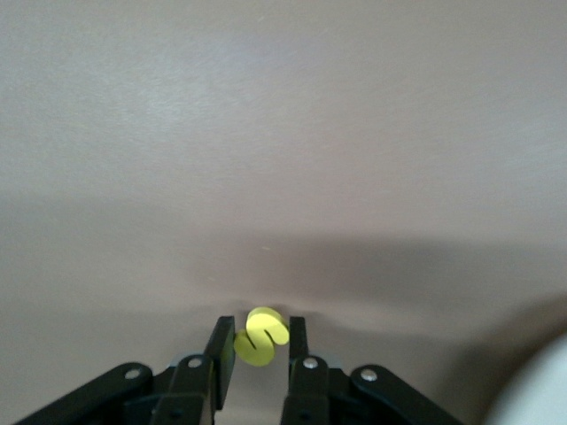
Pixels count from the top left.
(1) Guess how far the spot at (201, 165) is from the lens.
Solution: 17.4 cm
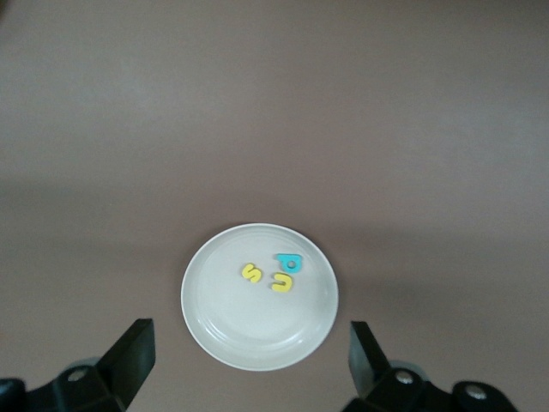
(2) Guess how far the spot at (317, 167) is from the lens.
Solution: 41.7 cm
